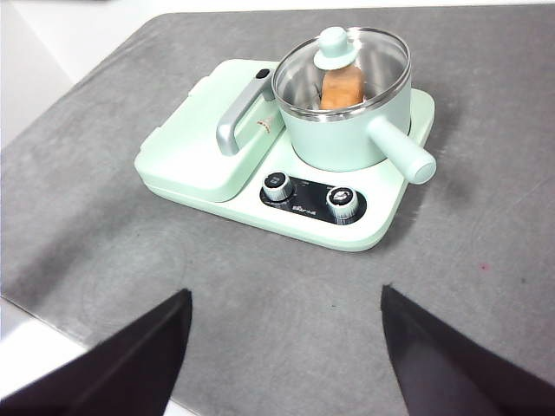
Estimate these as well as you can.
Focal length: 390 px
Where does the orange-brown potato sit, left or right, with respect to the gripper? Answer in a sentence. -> I'd say right.
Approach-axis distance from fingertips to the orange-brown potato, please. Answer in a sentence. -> It's 35.4 centimeters.
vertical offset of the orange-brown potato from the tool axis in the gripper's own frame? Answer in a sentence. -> Move 4.1 centimeters up.
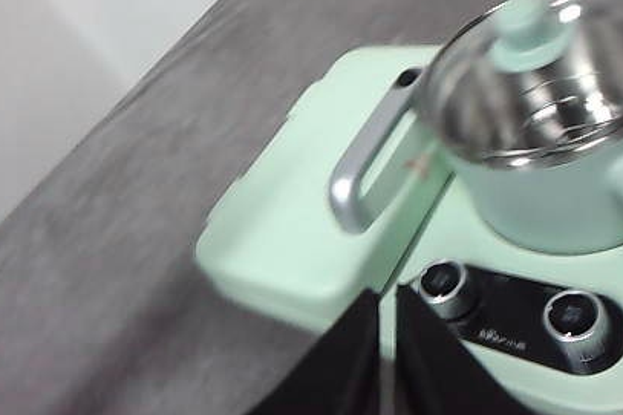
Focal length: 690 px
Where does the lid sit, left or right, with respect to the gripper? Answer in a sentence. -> I'd say right.
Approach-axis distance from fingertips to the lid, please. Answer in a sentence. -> It's 28.8 centimeters.
